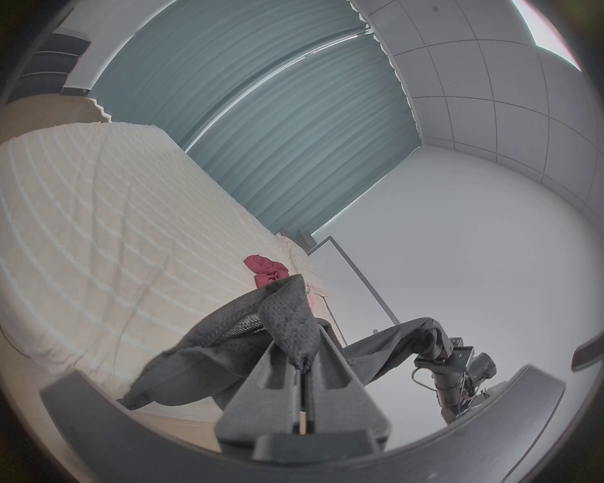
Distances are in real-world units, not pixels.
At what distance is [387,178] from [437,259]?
1419mm

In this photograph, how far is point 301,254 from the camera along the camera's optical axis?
169.7 centimetres

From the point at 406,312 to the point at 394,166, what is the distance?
2025 millimetres

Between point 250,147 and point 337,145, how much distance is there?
3.171ft

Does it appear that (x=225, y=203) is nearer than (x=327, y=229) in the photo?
Yes

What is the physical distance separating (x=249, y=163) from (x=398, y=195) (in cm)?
173.0

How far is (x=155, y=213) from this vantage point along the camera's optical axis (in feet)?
1.57

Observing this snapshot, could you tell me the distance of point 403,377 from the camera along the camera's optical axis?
75.4 centimetres

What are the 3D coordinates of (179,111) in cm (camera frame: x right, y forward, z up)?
(-115.4, 104.9, 122.3)

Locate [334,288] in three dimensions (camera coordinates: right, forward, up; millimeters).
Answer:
(314, 1505, -449)

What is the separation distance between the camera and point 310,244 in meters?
2.06

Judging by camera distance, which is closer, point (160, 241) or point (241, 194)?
point (160, 241)

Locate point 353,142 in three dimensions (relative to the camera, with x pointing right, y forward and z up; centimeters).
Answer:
(62.5, 173.4, 118.6)

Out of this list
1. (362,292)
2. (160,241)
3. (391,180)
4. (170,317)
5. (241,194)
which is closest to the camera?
(170,317)

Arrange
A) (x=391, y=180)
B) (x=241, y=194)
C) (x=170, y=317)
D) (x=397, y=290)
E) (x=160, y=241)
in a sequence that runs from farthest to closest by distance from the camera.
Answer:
(x=391, y=180) → (x=241, y=194) → (x=397, y=290) → (x=160, y=241) → (x=170, y=317)

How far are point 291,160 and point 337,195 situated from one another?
76.3 centimetres

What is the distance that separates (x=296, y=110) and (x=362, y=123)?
2.674ft

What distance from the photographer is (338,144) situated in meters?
1.70

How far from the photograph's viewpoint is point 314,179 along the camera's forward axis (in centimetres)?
186.3

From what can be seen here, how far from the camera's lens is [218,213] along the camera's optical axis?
944 millimetres

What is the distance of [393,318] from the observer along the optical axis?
3.410ft

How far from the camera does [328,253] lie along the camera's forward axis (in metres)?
1.83

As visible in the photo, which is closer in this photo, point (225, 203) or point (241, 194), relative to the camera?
point (225, 203)
